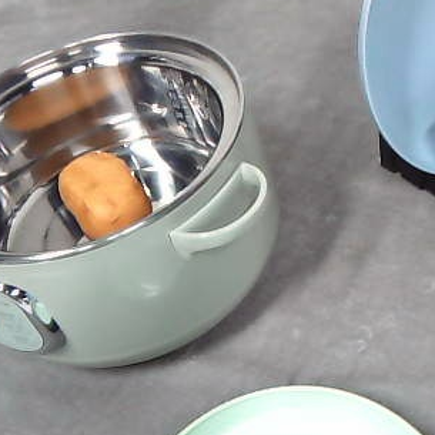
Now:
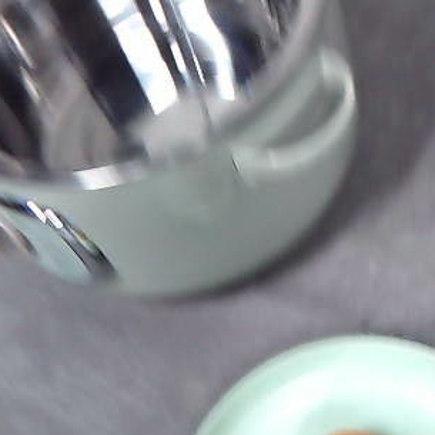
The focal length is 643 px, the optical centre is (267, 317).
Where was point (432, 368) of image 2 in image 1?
[348, 407]
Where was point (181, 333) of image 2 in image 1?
[127, 399]
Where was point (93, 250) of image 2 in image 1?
[49, 315]
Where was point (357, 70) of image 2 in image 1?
[278, 184]
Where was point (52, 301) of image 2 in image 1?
[6, 380]
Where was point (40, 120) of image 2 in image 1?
[5, 220]
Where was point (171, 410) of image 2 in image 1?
out of view
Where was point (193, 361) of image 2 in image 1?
[137, 422]
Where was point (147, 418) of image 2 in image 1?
out of view
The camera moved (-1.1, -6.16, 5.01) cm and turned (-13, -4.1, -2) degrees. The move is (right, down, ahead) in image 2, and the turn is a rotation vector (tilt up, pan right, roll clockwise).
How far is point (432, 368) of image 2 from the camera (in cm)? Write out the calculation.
In image 1: (348, 407)
Lens distortion: small
Without the rotation = (348, 407) rotated by (13, 4.1, 2) degrees = (394, 264)
Shift in y = 264 - 368 = -104 px
Pixels from centre = 264 - 317 = -53 px
Depth = (focal length * move down - pixels from centre * move ahead) / shift = (643 * (-6.16) - (-53) * 5.01) / (-104) = (-3960.88 - (-265.53)) / (-104) = -3695.35 / (-104) = 35.5 cm
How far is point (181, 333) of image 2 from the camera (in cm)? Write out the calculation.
In image 1: (127, 399)
Lens distortion: small
Without the rotation = (127, 399) rotated by (13, 4.1, 2) degrees = (175, 248)
Shift in y = 248 - 333 = -85 px
Pixels from centre = 248 - 317 = -69 px
Depth = (focal length * move down - pixels from centre * move ahead) / shift = (643 * (-6.16) - (-69) * 5.01) / (-85) = (-3960.88 - (-345.69)) / (-85) = -3615.19 / (-85) = 42.5 cm
